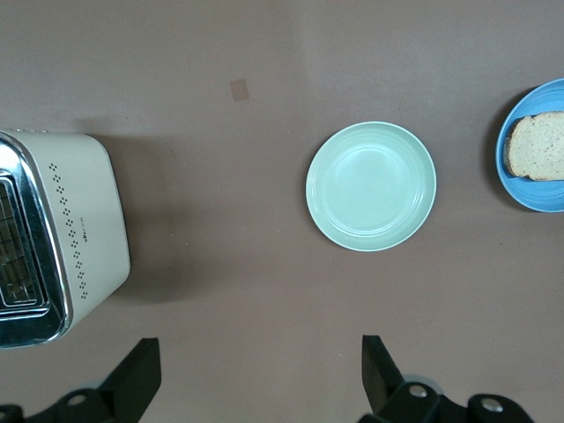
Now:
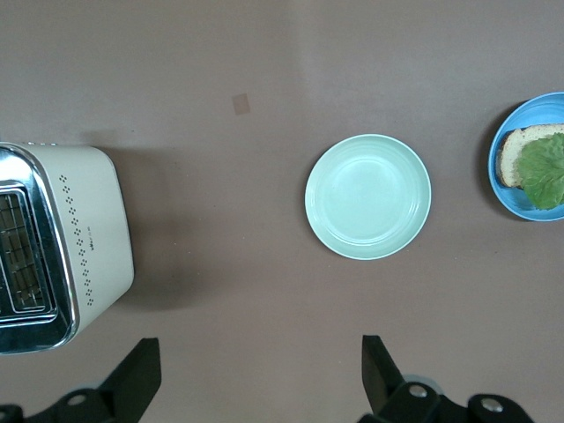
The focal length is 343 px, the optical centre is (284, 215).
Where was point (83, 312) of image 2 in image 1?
[76, 305]
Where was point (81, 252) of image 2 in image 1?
[74, 244]
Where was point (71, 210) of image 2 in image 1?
[63, 200]
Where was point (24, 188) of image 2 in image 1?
[11, 176]
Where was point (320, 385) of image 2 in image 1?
[321, 378]
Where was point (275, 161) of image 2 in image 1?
[275, 150]
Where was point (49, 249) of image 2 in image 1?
[40, 241]
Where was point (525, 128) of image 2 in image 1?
[535, 115]
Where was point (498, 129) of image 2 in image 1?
[507, 117]
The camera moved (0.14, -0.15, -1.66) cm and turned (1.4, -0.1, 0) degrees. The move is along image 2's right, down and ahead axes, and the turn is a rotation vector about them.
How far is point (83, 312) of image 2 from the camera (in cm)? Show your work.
Same point in image 1: (76, 305)
Lens distortion: small
Corrected for the turn = (76, 305) rotated by (-1.4, 0.1, 0) degrees = (75, 314)
Disparity in x = 75 - 83 = -8 px, too small to triangulate
Depth: about 42.0 cm
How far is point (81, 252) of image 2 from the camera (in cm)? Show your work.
Same point in image 1: (74, 244)
Lens distortion: small
Corrected for the turn = (74, 244) rotated by (-1.4, 0.1, 0) degrees = (74, 252)
Disparity in x = 74 - 81 = -7 px, too small to triangulate
Depth: about 42.2 cm
